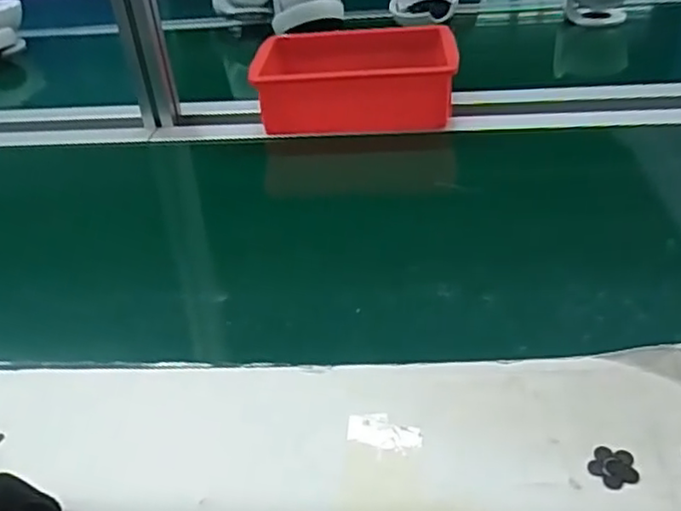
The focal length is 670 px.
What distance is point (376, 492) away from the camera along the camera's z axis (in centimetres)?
37.4

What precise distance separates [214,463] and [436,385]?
0.488 ft

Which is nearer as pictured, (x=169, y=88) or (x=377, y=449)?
(x=377, y=449)

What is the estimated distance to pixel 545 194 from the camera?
2.340 feet

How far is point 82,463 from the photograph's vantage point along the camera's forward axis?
403mm

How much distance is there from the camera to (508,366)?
0.449 m

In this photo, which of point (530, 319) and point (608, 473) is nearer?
point (608, 473)

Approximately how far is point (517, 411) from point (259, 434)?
0.528 ft

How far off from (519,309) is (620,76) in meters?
0.802

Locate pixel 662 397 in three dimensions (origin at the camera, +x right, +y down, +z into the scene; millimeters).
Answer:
(199, 87, 411)

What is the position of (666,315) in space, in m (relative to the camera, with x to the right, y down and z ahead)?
(0.239, 0.044, 0.488)

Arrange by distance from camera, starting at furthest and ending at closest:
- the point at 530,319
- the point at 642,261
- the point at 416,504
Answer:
the point at 642,261 > the point at 530,319 > the point at 416,504

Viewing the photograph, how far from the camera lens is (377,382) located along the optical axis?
1.450 ft

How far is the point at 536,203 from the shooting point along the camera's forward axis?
0.710 metres

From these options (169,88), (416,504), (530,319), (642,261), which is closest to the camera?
(416,504)

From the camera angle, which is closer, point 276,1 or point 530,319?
point 530,319

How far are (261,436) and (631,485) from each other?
213 mm

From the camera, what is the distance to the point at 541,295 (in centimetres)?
51.0

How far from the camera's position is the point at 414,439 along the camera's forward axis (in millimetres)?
403

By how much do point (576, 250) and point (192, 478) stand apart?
1.209 ft

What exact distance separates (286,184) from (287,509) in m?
0.547

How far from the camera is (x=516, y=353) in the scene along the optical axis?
1.529 ft

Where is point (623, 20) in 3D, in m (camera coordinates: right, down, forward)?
(0.466, -0.388, 1.098)
